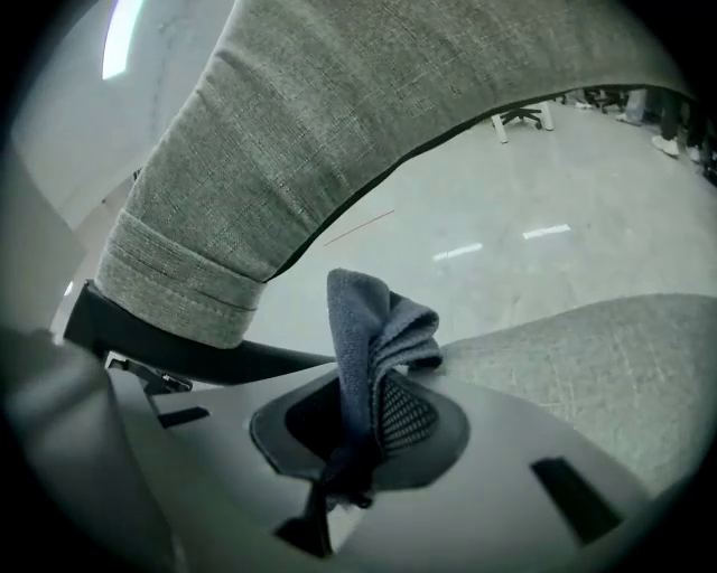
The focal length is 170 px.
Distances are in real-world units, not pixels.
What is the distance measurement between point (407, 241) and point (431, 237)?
0.520ft

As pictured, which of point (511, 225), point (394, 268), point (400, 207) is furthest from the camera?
point (400, 207)

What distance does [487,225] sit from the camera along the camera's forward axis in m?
0.672

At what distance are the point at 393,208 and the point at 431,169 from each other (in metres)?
0.602

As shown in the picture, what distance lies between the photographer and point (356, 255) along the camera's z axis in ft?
4.062

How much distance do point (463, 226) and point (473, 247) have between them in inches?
6.73

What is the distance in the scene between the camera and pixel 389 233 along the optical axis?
115.1 cm

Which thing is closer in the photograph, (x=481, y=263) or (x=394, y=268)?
(x=481, y=263)

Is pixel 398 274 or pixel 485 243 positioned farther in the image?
pixel 398 274

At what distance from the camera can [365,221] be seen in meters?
1.536

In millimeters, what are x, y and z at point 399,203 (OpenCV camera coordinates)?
(303, -666, 1346)

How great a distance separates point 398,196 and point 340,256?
2.551ft

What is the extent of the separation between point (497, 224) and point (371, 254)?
759mm

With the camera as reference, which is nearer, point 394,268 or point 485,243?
point 485,243

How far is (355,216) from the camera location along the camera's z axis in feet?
5.814

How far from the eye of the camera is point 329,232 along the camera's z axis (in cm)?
200.0

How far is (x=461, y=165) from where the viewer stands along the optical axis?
111.4 cm

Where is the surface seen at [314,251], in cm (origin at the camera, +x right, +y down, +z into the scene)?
(-58.2, -34.9, 191.0)

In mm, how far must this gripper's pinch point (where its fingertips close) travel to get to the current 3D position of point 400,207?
1376

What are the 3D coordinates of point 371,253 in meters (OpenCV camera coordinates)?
(0.051, -0.188, 1.136)

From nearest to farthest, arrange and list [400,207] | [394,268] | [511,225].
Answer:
[511,225], [394,268], [400,207]

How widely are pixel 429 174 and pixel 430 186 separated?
0.901ft

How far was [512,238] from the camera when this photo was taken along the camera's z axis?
55.4 cm

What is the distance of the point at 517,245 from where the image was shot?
1.733ft

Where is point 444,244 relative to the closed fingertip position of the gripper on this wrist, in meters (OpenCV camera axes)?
(0.407, -0.235, 0.675)
